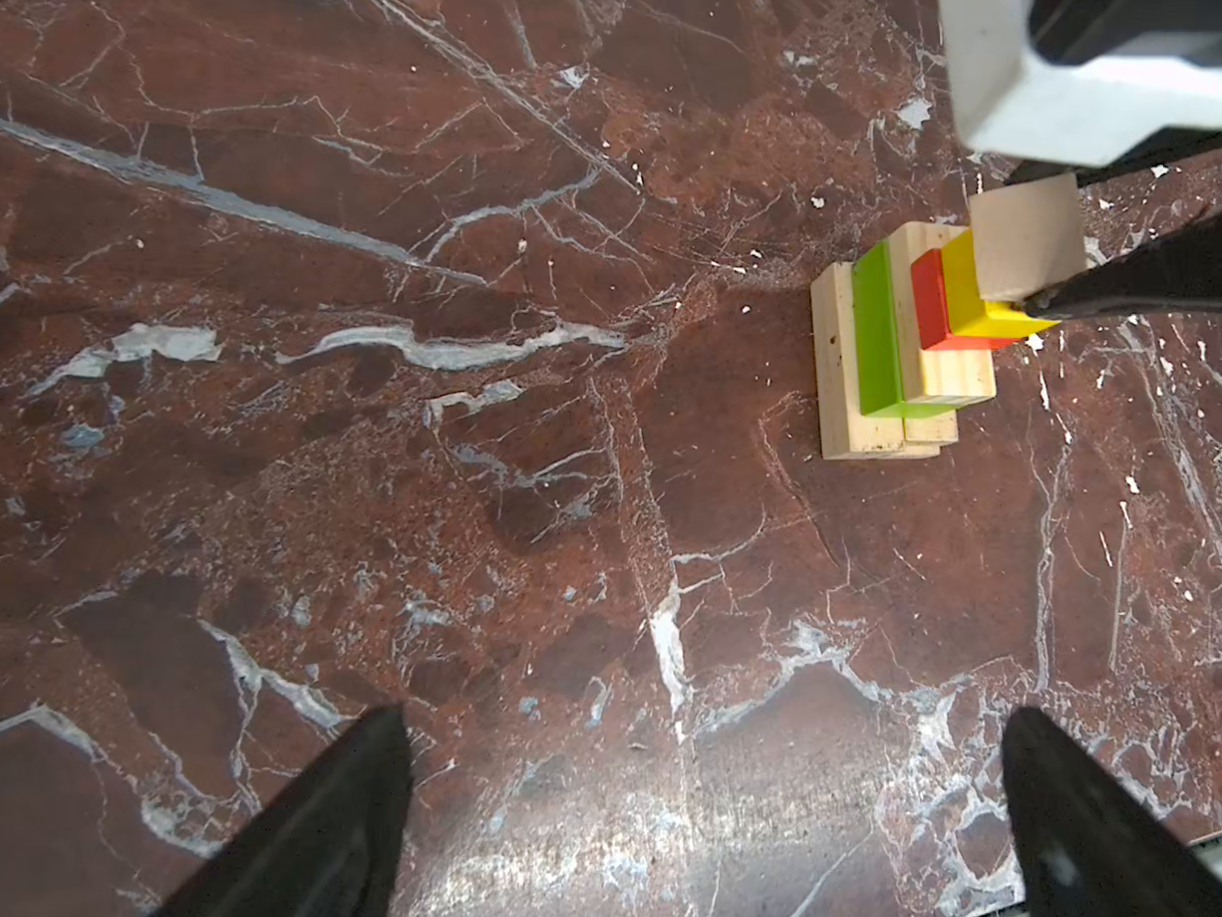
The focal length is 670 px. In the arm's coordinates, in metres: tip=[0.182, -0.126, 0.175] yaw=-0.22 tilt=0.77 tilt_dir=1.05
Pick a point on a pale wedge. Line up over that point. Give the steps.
Pale wedge: pixel (1027, 239)
Where the gripper would land: (581, 635)
Gap right in the picture ≈ 0.106 m
Gap up in the picture ≈ 0.106 m
Picture right, in the arm's axes = (cos(yaw), sin(yaw)) = (cos(-0.22), sin(-0.22)) = (0.976, -0.218)
Picture up, in the arm's axes = (-sin(yaw), cos(yaw)) = (0.218, 0.976)
Move = gap right × picture right + gap up × picture up = 0.106 × (0.976, -0.218) + 0.106 × (0.218, 0.976) = (0.127, 0.080) m
Target = tip + move = (0.182, -0.126) + (0.127, 0.080) = (0.309, -0.046) m
Distance to move = √(0.127² + 0.080²) = 0.150 m
Lined up already (within 0.02 m)? 0.150 ≥ 0.02, so no
